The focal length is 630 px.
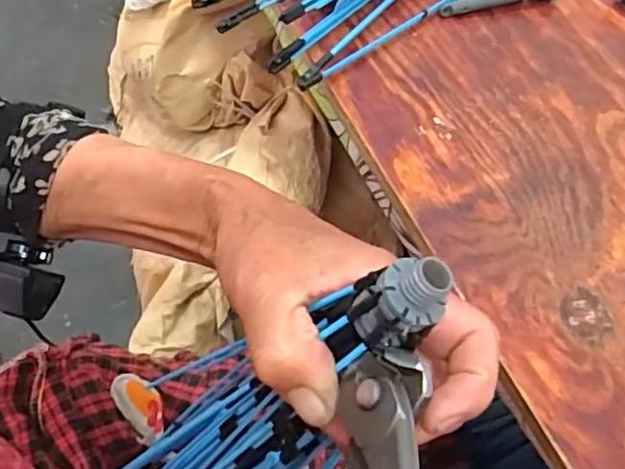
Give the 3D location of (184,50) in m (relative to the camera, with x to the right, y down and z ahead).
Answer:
(-0.169, -0.244, 0.823)

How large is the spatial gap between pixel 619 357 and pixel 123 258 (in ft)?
3.344

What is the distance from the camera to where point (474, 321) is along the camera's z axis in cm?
23.4

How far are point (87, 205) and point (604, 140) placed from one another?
1.079 feet

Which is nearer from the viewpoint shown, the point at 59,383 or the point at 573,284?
the point at 573,284

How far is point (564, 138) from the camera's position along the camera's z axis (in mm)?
415

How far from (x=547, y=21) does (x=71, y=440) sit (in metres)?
0.461

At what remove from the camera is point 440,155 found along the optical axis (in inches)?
15.79

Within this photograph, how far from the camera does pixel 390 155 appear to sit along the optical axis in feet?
1.308

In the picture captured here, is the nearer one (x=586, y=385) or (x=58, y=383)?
(x=586, y=385)

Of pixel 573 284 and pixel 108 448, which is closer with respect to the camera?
pixel 573 284

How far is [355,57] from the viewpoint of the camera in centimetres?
43.8

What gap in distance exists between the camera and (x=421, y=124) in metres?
0.412

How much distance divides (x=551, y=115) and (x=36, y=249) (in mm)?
338

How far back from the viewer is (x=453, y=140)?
0.409 m

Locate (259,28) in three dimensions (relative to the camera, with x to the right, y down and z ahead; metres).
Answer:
(-0.068, -0.265, 0.795)

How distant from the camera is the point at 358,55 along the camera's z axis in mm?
438

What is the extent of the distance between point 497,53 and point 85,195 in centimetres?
30.7

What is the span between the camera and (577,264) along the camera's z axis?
0.366 m

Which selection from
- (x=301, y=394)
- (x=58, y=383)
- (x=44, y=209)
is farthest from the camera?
(x=58, y=383)

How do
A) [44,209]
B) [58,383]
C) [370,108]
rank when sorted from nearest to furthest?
1. [44,209]
2. [370,108]
3. [58,383]

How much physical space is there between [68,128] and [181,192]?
0.079 metres

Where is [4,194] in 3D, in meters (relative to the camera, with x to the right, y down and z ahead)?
(-0.160, -0.021, 0.328)
